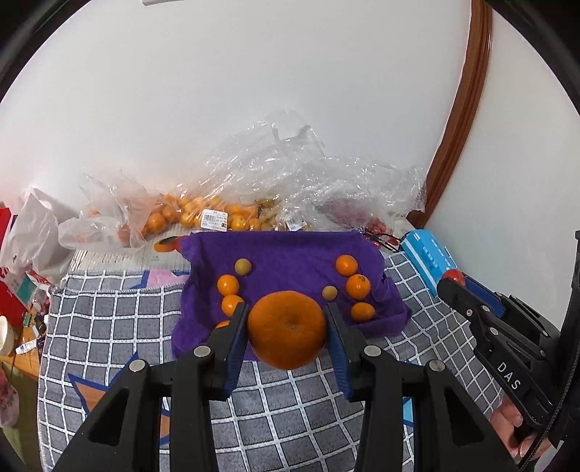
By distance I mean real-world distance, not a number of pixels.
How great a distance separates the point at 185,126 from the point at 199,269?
290 mm

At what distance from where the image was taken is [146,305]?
283mm

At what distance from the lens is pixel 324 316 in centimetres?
10.8

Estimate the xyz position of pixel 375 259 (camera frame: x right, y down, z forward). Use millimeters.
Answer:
(173, 14, 412)

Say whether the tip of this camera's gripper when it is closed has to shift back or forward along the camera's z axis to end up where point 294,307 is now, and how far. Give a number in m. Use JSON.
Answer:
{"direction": "back", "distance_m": 0.028}

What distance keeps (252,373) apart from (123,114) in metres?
0.514

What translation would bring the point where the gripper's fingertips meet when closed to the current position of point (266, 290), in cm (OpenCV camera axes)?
(-3.1, 2.6, 21.9)

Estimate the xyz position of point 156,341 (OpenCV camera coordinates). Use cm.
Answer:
(-17.6, 12.0, 24.9)

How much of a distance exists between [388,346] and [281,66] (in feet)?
1.766

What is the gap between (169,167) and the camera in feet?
1.343

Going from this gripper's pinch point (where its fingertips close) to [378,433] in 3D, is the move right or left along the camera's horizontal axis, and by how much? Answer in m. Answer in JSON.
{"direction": "right", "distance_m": 0.025}

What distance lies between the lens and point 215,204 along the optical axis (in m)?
0.416

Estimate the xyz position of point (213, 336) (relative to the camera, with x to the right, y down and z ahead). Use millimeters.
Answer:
(-31, 36, 87)

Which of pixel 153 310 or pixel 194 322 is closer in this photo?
pixel 194 322

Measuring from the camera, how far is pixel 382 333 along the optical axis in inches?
12.55

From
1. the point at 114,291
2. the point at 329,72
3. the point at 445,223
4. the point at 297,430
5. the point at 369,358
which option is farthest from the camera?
the point at 445,223

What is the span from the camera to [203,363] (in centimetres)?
7.0

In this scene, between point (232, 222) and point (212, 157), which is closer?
point (212, 157)

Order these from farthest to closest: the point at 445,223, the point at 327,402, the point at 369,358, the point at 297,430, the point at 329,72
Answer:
the point at 445,223 > the point at 329,72 > the point at 327,402 > the point at 297,430 > the point at 369,358

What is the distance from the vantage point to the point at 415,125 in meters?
0.466

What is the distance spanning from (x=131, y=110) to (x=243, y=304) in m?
0.453

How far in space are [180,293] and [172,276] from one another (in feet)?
0.142

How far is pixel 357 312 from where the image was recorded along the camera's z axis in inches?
12.85

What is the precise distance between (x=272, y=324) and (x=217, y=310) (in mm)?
235

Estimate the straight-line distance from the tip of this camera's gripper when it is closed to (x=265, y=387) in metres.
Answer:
0.178

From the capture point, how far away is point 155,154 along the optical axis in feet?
1.240

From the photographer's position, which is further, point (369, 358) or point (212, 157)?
point (212, 157)
